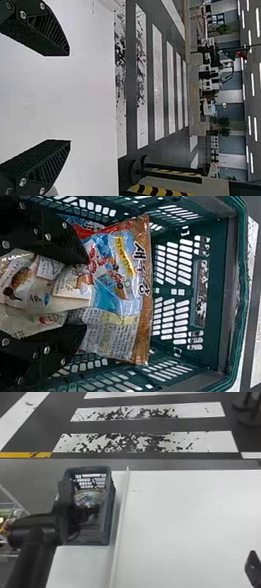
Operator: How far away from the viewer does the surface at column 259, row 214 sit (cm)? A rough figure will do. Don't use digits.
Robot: Two hundred eighteen centimetres.
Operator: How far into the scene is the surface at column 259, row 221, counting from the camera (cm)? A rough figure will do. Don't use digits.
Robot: Two hundred seventeen centimetres.
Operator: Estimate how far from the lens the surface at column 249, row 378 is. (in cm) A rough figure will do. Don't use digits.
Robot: Two hundred thirty-two centimetres.
